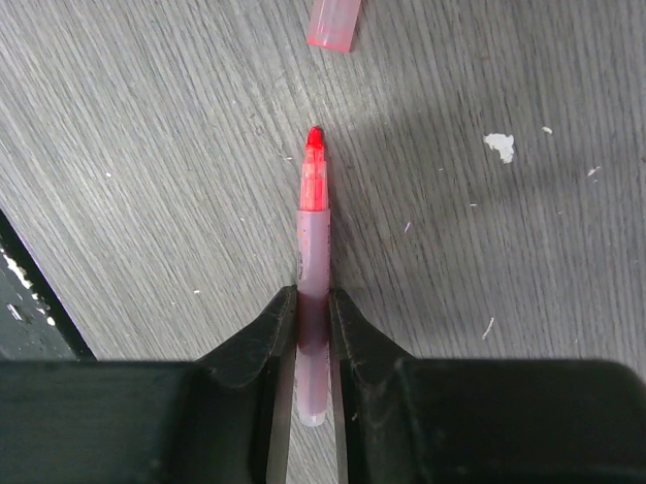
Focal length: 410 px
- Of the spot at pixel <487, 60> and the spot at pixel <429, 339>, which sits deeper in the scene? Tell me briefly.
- It would be the spot at pixel <429, 339>.
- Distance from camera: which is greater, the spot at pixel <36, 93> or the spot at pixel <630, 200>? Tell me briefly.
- The spot at pixel <36, 93> is farther.
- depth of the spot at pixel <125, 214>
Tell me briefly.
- It's about 155 millimetres away.
